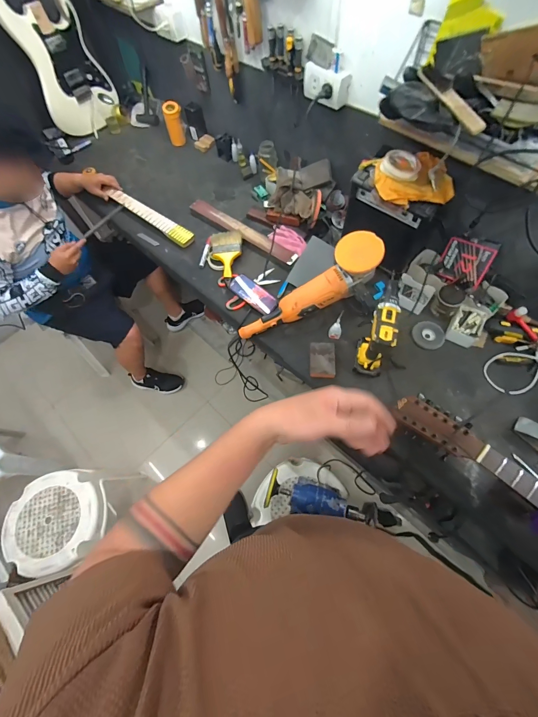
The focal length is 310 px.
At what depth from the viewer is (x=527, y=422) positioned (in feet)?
2.556

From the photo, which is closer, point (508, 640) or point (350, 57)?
point (508, 640)

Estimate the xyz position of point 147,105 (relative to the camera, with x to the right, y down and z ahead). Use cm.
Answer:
(-57.5, -119.7, 147.9)

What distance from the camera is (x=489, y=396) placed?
0.840 metres

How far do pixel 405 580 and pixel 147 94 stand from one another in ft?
6.546

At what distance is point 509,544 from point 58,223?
1.713m

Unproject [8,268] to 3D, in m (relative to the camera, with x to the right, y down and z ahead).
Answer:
(-0.847, -0.292, 1.017)

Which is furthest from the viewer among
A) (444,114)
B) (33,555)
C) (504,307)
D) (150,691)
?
(33,555)

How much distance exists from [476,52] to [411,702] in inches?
35.63

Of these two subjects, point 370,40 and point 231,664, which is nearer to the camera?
point 231,664

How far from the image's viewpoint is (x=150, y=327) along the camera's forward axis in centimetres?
188.6

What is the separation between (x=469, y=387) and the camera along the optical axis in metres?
0.863

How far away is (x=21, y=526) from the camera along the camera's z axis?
1.063 m

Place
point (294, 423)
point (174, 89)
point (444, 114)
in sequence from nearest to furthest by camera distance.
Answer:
point (294, 423) < point (444, 114) < point (174, 89)

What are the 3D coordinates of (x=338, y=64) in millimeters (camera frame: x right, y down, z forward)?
(184, -774, 824)

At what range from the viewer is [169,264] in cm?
112.9

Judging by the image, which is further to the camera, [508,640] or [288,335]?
[288,335]

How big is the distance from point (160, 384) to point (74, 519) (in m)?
0.734

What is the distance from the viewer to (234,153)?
130.9cm

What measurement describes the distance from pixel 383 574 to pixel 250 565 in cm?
13.2

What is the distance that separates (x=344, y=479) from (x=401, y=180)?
1.174 metres

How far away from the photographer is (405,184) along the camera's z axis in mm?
782

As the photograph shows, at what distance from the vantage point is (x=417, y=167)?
2.664 ft
